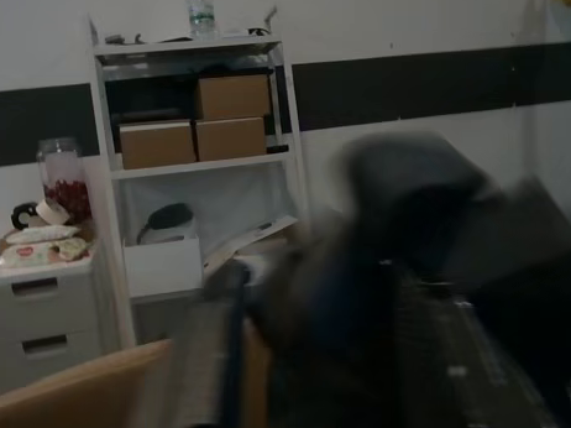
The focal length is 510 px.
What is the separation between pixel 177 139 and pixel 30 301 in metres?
0.550

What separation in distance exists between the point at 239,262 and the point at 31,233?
1268mm

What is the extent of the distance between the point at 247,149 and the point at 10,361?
800mm

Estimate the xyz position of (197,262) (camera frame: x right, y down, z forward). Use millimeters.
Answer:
(-234, 128, 1324)

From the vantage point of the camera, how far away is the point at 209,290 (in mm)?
92

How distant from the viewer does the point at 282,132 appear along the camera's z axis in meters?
1.588

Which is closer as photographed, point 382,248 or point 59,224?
point 382,248

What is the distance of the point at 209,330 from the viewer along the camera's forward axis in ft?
0.264

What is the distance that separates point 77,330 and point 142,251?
0.800 feet

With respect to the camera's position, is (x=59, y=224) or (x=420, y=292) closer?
(x=420, y=292)

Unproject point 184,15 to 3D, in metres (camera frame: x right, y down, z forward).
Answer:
(-0.303, -0.596, 1.493)

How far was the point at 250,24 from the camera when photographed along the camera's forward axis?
61.37 inches

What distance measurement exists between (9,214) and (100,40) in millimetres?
565

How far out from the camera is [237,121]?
140.8 centimetres

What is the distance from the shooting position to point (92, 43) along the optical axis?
128.7cm

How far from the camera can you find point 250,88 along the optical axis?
141.1 cm

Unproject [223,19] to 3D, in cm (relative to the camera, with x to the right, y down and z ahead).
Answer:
(-19.3, -59.8, 153.2)

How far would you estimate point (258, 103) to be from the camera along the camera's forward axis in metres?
1.421

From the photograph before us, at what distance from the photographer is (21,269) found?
1132mm

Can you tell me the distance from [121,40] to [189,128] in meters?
0.316
